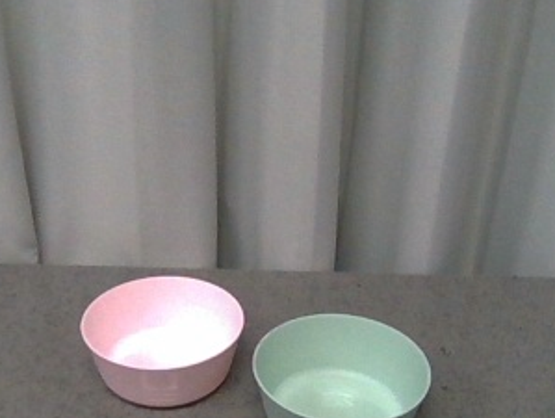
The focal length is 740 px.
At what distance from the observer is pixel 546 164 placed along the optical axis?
0.689 metres

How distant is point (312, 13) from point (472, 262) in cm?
30.3

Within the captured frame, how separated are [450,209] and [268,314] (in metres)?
0.200

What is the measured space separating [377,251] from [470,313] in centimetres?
11.8

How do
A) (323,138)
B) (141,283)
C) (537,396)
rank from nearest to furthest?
(537,396), (141,283), (323,138)

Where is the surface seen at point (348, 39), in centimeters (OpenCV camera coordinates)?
(5.7, -13.8, 63.1)

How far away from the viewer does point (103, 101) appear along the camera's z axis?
624 millimetres

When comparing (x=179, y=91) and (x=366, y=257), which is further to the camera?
(x=366, y=257)

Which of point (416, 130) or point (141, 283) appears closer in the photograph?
point (141, 283)

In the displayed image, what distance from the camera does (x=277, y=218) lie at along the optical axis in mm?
685

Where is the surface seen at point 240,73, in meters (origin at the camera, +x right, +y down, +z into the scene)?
(-0.032, -0.114, 0.639)

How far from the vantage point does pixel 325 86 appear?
627 millimetres

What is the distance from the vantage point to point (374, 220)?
0.713 metres

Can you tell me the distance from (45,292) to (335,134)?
29.1 cm

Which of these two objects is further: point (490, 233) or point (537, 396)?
point (490, 233)

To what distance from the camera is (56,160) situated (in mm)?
655

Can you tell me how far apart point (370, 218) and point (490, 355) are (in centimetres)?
18.3

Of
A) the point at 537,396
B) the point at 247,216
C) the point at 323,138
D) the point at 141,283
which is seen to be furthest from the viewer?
the point at 247,216

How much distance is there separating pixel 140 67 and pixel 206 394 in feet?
0.878

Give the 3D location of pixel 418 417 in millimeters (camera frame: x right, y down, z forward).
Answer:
(99, 147, 517)

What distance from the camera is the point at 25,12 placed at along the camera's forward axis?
601 mm

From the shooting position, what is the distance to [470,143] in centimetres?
67.8

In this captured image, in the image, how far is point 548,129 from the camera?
0.676 meters
